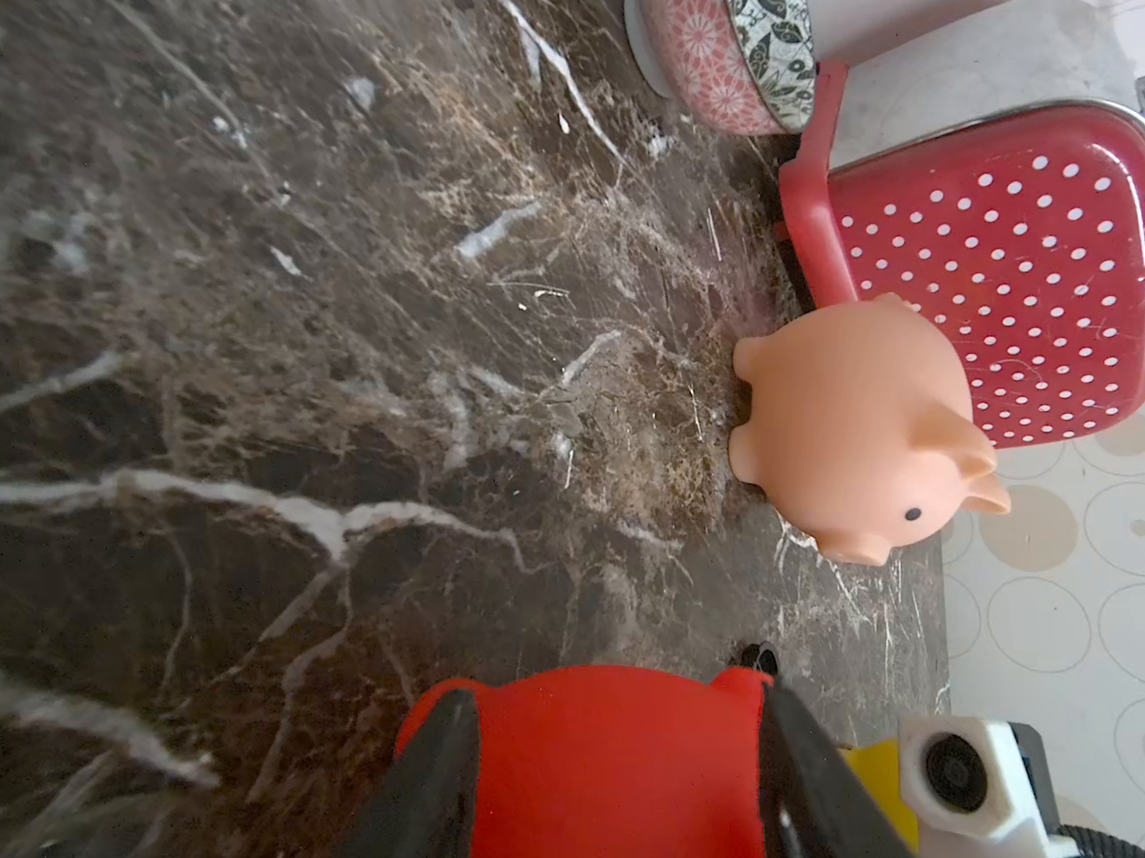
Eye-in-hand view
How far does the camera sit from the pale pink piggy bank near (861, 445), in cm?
25.1 centimeters.
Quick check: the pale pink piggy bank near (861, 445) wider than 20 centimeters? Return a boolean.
False
